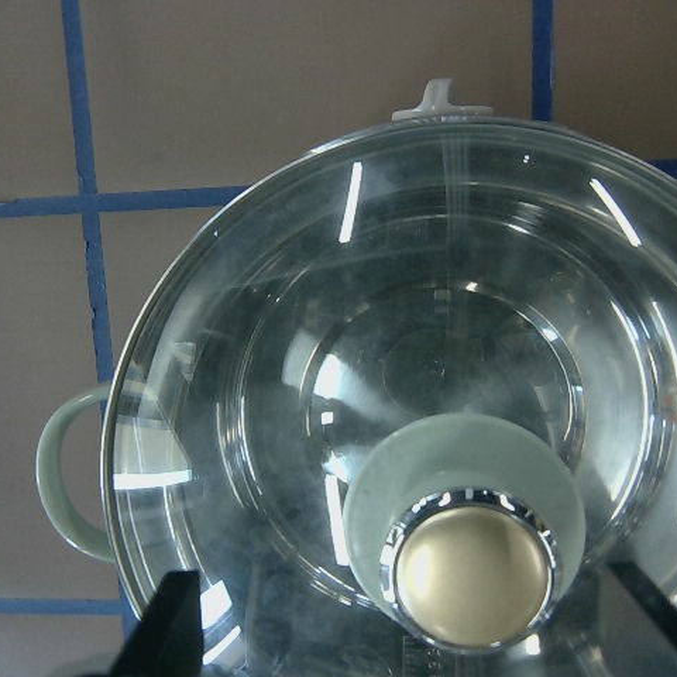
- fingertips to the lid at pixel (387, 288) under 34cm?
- yes
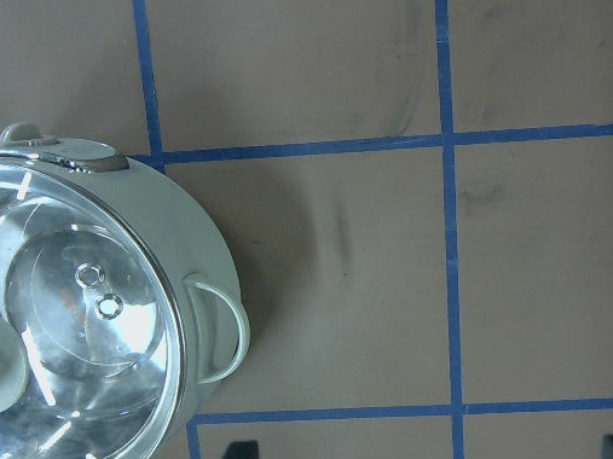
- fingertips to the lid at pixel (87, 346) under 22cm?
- no
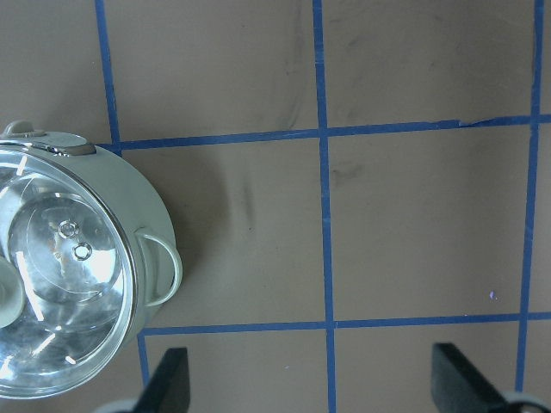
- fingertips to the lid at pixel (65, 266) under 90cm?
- yes
